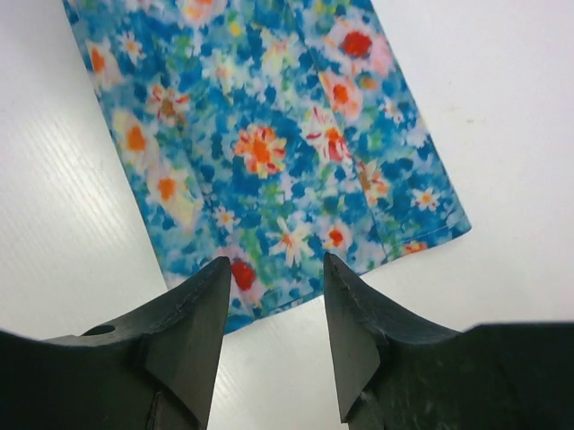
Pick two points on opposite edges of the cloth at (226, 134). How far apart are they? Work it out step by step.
Real size ≈ 20.7 cm
Edges: (127, 174), (398, 66)
Apparent size = sqrt((398 - 127)^2 + (174 - 66)^2) = 292 px
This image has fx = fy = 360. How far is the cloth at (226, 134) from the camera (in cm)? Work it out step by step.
Distance from the camera = focal length * real size / apparent size = 360 * 20.7 / 292 = 25.5 cm
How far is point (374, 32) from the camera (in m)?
0.26
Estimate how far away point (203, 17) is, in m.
0.26
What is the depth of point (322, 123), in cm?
26.2
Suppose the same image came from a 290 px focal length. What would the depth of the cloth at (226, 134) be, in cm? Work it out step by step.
Distance from the camera = focal length * real size / apparent size = 290 * 20.7 / 292 = 20.6 cm
